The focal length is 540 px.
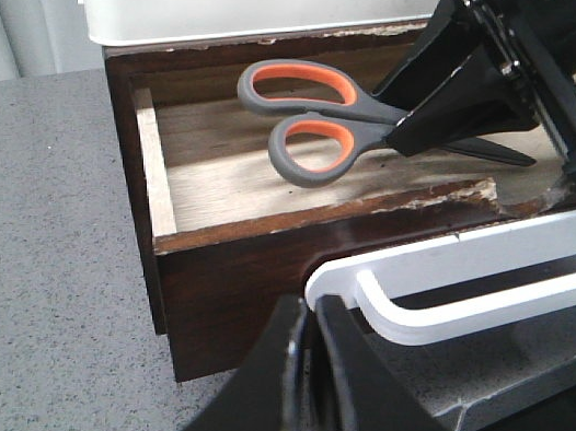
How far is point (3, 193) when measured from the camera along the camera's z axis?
0.492 m

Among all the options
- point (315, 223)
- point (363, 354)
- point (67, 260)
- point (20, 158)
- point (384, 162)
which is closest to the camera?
point (363, 354)

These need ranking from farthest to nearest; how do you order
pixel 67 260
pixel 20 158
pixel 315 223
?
pixel 20 158 → pixel 67 260 → pixel 315 223

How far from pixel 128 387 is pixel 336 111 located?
219mm

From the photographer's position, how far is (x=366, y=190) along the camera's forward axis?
0.303 meters

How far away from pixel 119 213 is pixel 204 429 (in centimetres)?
43.0

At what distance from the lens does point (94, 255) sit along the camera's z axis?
434mm

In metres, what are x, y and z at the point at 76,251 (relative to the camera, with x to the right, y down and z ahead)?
(-0.167, 0.028, 0.438)

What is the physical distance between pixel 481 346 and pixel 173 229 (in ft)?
0.826

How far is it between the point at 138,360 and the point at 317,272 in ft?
0.690

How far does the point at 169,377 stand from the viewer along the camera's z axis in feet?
1.155

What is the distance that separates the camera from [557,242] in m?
0.225

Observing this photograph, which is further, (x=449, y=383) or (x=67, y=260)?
(x=67, y=260)

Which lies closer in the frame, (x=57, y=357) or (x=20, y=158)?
(x=57, y=357)

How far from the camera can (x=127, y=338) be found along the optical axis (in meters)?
0.375

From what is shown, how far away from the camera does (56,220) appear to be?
465mm

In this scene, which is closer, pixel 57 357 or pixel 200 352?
pixel 200 352

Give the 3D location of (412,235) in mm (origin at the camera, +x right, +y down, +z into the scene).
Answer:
(47, 8, 204)

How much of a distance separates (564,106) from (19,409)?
0.338 meters

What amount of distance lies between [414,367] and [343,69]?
0.194m

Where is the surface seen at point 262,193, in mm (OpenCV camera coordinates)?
(-14, -12, 292)

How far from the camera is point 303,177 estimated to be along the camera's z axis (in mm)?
230

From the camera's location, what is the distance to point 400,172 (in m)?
0.316
